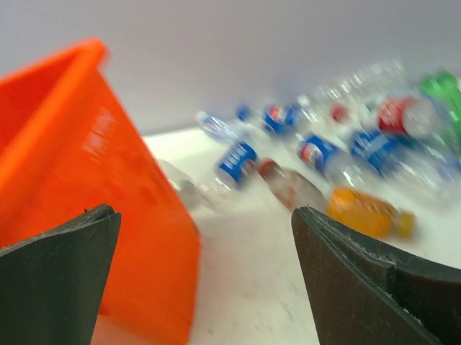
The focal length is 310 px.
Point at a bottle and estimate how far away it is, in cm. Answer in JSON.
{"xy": [427, 181], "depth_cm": 49.0}
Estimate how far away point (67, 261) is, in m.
0.096
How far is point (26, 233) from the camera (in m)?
0.241
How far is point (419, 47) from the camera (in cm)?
59.1
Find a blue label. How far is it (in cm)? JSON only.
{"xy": [236, 163], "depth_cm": 62.1}
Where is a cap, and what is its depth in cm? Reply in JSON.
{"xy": [406, 218], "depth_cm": 42.7}
